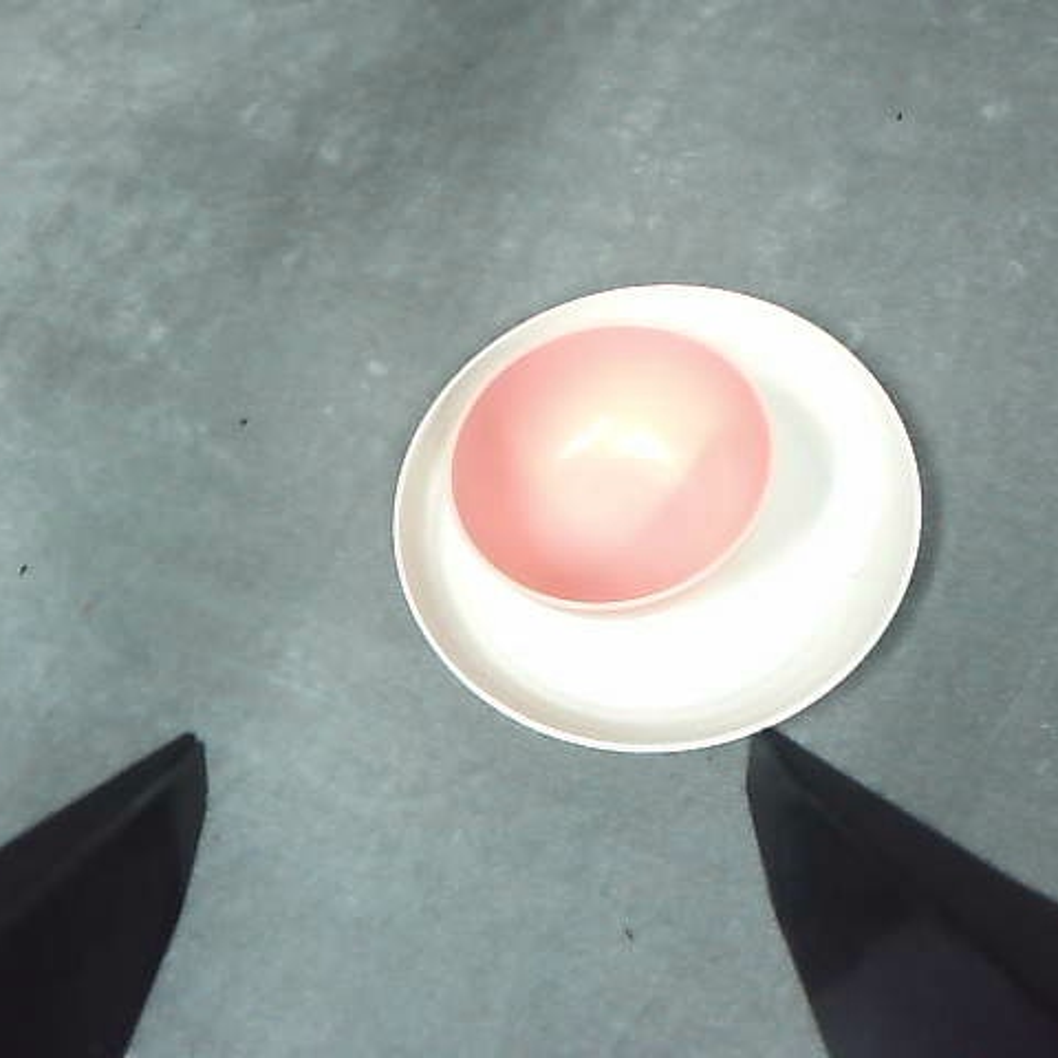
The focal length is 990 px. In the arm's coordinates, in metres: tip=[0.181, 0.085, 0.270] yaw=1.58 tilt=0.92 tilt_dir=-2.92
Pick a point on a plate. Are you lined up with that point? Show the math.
Plate: at (790, 638)
Spot straight below the gripper: (673, 978)
Offset right in the picture ~ 0.054 m
Offset up in the picture ~ 0.115 m
Picture right, in the arm's axes = (cos(yaw), sin(yaw)) = (cos(1.58), sin(1.58)) = (-0.009, 1.000)
Picture up, in the arm's axes = (-sin(yaw), cos(yaw)) = (-1.000, -0.009)
Move = offset right * picture right + offset up * picture up = 0.054 * (-0.009, 1.000) + 0.115 * (-1.000, -0.009) = (-0.115, 0.053) m
Goal = tip + move = (0.181, 0.085) + (-0.115, 0.053) = (0.066, 0.138) m
Distance to move = sqrt((-0.115)**2 + 0.053**2) = 0.127 m
Lined up (within 0.02 m)? 0.127 >= 0.02, so no
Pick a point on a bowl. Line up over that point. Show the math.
Bowl: at (613, 466)
Spot straight below the gripper: (673, 978)
Offset right in the picture ~ -0.007 m
Offset up in the picture ~ 0.200 m
Picture right, in the arm's axes = (cos(yaw), sin(yaw)) = (cos(1.58), sin(1.58)) = (-0.009, 1.000)
Picture up, in the arm's axes = (-sin(yaw), cos(yaw)) = (-1.000, -0.009)
Move = offset right * picture right + offset up * picture up = -0.007 * (-0.009, 1.000) + 0.200 * (-1.000, -0.009) = (-0.200, -0.009) m
Goal = tip + move = (0.181, 0.085) + (-0.200, -0.009) = (-0.019, 0.076) m
Distance to move = sqrt((-0.200)**2 + (-0.009)**2) = 0.200 m
Lined up before moving (within 0.02 m)? 0.200 >= 0.02, so no
